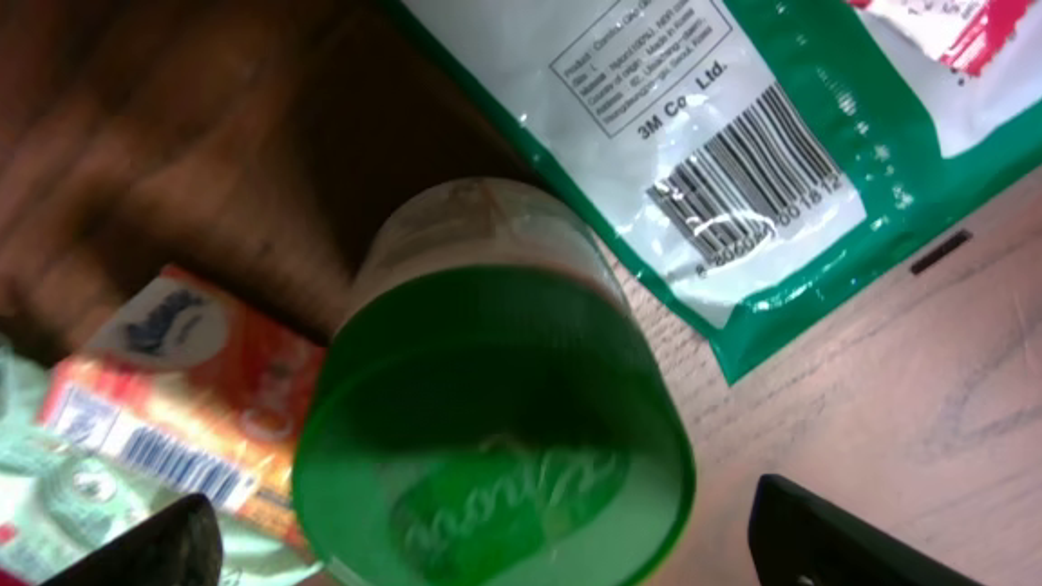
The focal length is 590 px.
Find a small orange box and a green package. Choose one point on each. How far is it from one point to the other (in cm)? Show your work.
Small orange box: at (181, 395), depth ~ 12.7 cm
Green package: at (764, 147), depth ~ 13.8 cm
Difference in the image plane ~ 14.4 cm
Depth difference = 13.8 - 12.7 = 1.1 cm
Total distance = sqrt(difference in the image plane**2 + depth difference**2) = sqrt(14.4**2 + 1.1**2) = 14.4 cm
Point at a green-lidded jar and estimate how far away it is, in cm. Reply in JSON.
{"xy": [496, 469], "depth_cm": 9.1}
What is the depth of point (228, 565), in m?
0.09
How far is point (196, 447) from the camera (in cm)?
13.0
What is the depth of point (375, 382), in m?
0.09
